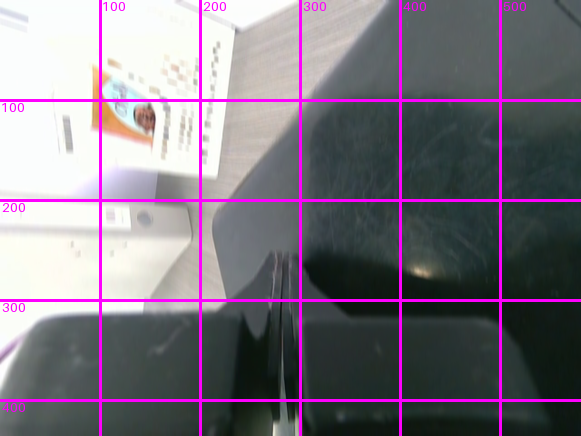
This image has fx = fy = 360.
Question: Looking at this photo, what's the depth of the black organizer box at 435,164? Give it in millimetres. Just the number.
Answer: 112

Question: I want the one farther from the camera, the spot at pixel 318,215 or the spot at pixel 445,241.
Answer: spot at pixel 318,215

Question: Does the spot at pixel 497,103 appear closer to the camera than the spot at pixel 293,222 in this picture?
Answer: yes

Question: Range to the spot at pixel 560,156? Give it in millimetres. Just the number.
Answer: 87

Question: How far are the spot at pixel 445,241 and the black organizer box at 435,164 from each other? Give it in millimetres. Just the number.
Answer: 24

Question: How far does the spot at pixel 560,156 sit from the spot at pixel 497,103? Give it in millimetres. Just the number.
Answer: 22

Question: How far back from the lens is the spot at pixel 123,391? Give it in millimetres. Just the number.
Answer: 30

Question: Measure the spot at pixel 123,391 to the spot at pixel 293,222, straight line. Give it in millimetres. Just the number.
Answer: 137

